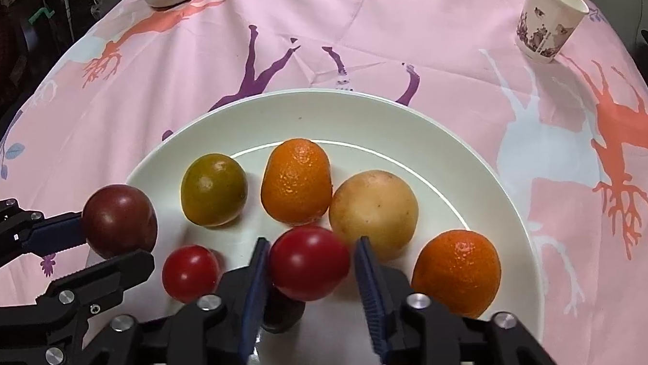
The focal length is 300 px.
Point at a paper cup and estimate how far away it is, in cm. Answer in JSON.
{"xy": [544, 39], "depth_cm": 20.8}
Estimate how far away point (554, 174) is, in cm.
16.6
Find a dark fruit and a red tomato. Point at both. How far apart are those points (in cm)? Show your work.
Dark fruit: pixel (118, 216), depth ≈ 10.8 cm
Red tomato: pixel (308, 257), depth ≈ 10.6 cm
Offset across the image ≈ 8.4 cm
Depth offset = 10.8 - 10.6 = 0.2 cm
Distance = √(offset across the image² + depth offset²) = √(8.4² + 0.2²) = 8.4 cm
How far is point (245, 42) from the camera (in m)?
0.267
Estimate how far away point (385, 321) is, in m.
0.073
